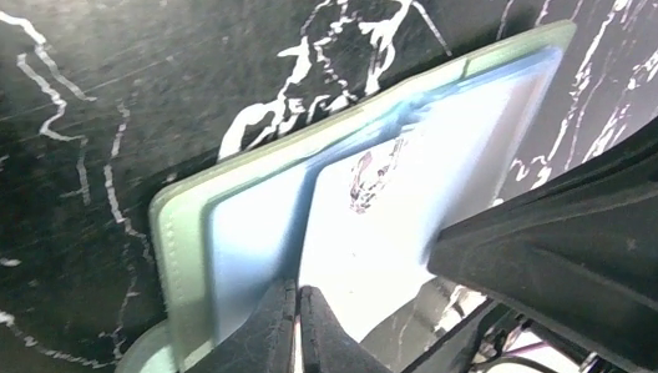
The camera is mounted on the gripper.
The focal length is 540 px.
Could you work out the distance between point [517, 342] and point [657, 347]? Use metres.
0.325 meters.
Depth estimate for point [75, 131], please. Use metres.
0.088 meters.
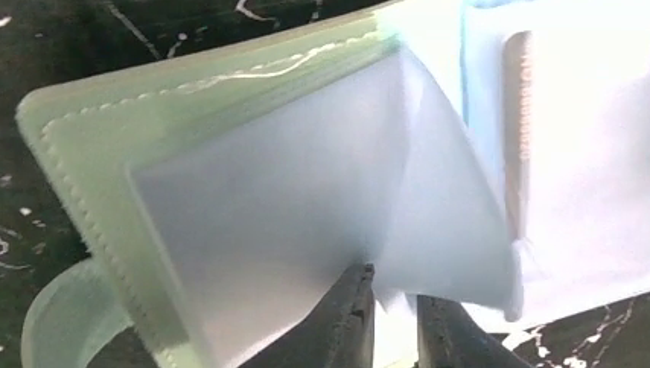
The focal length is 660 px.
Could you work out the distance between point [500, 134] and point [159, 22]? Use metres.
0.068 meters.
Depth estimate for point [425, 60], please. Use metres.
0.126 meters.
